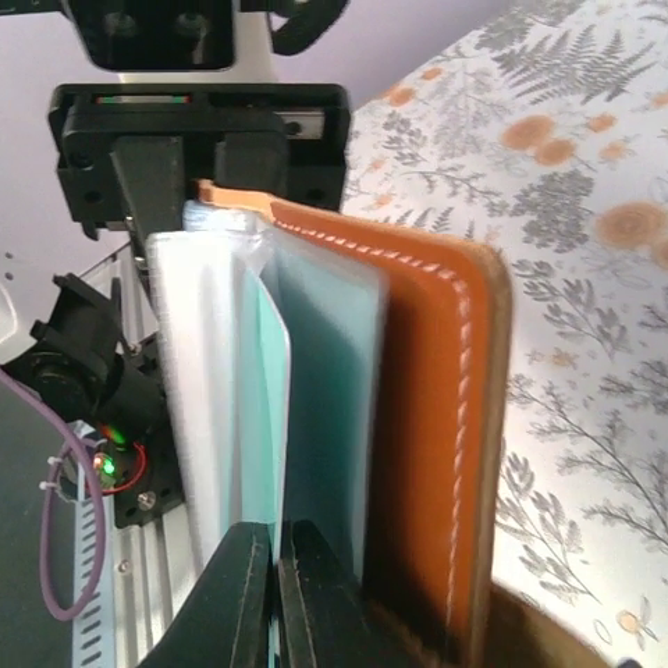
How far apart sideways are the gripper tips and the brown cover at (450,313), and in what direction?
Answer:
That's 0.8 in right.
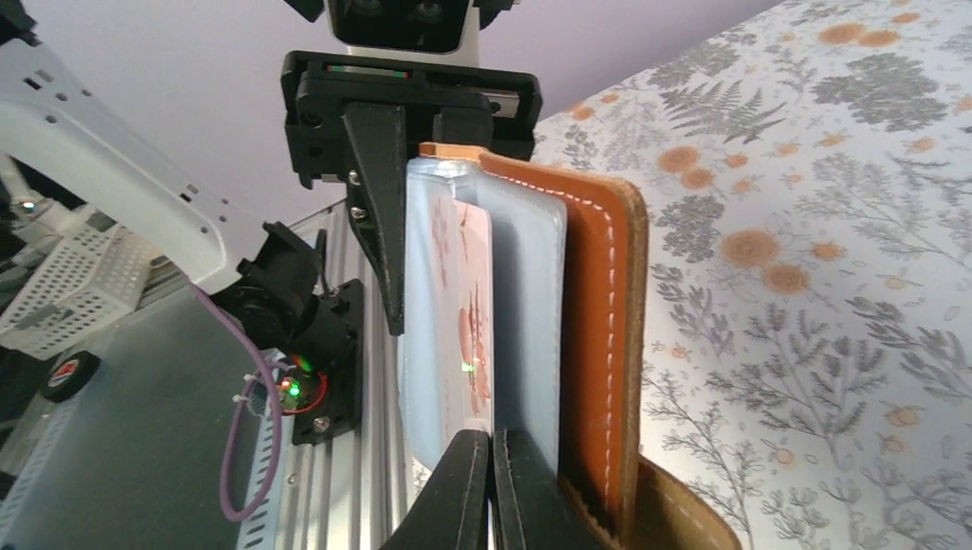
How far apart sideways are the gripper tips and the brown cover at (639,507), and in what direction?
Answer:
That's 0.9 in right.
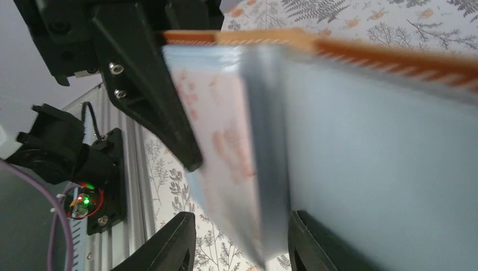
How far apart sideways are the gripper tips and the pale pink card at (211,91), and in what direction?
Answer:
That's 0.5 in left.
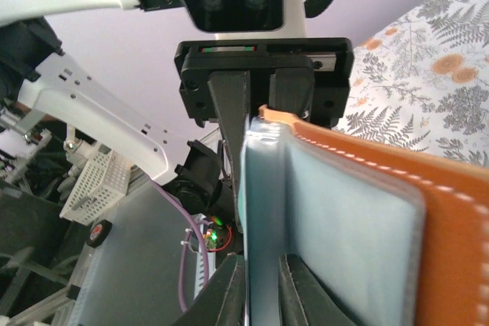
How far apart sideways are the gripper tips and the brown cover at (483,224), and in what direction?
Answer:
That's 1.3 in right.
